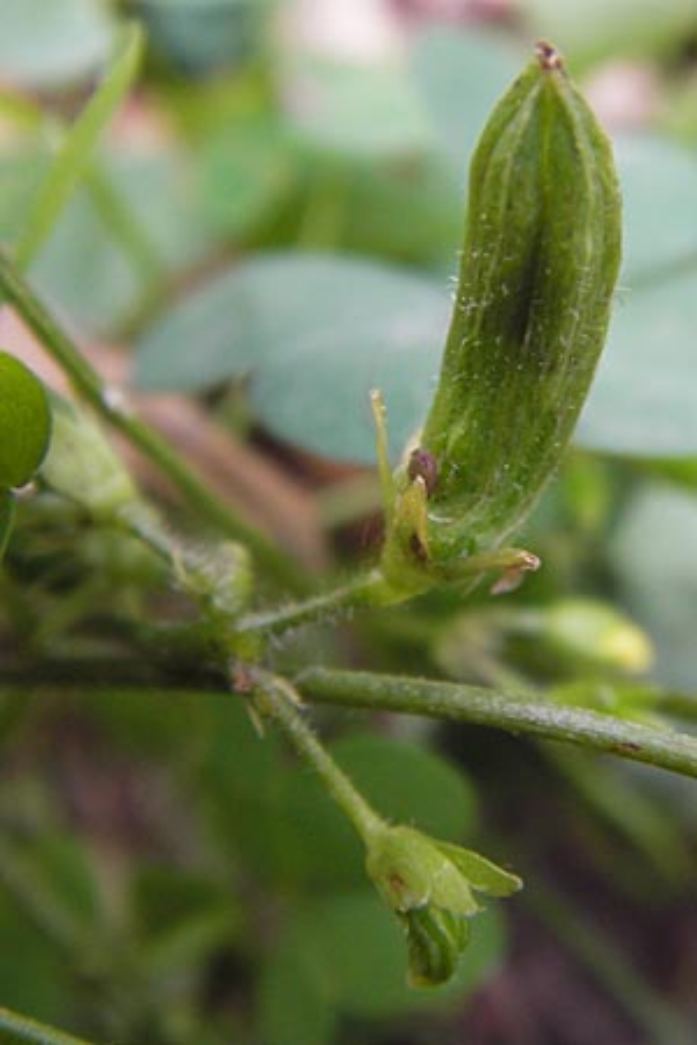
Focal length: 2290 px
The longest visible dimension of the green seed pod is 1 cm.
As the crow flies, the green stalk at [80, 147] to the green seed pod at [514, 328] is 2 cm.
From the viewpoint of this photo, the green leaf at [307, 347] is 7 cm away.
